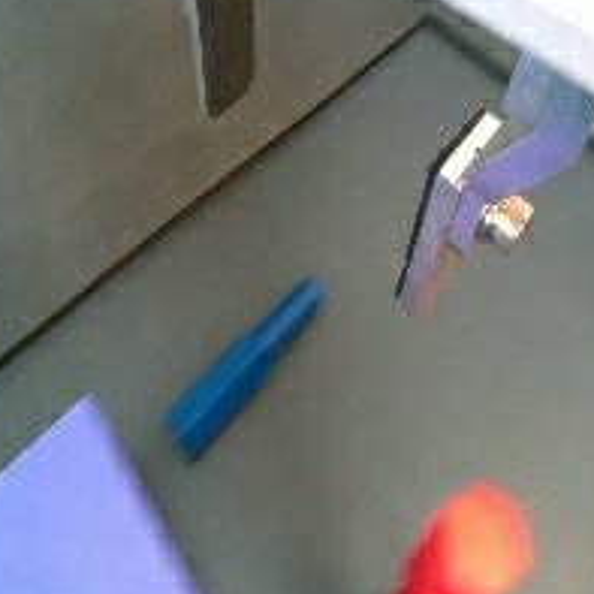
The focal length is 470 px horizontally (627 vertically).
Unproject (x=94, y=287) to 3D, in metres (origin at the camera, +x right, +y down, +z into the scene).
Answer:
(-0.124, -0.004, 0.286)

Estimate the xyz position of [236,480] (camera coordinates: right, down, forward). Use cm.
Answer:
(-3.0, 6.9, 23.9)

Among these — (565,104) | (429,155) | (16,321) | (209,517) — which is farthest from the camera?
(429,155)

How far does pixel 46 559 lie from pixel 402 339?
0.632 ft

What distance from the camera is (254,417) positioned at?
0.830 ft

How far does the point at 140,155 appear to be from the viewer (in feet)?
0.937

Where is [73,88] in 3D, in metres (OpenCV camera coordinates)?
(-0.128, -0.089, 0.262)

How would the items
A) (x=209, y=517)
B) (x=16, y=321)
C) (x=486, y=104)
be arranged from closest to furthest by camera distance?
(x=209, y=517), (x=16, y=321), (x=486, y=104)

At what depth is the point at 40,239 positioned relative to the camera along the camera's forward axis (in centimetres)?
26.0

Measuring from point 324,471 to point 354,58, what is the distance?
0.245 metres

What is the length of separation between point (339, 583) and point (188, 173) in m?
0.200

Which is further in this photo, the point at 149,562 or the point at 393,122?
the point at 393,122

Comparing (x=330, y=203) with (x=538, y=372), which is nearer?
(x=538, y=372)

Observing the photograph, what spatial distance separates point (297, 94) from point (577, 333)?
0.217 meters

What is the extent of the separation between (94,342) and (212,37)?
0.186 meters

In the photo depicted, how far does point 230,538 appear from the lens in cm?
22.7

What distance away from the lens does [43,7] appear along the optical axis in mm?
250

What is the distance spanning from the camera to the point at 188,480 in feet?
0.780

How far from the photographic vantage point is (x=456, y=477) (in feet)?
0.796

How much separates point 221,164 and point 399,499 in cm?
19.1

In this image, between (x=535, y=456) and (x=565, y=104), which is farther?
(x=535, y=456)

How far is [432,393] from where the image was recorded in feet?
0.860

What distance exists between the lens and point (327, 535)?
22.9cm
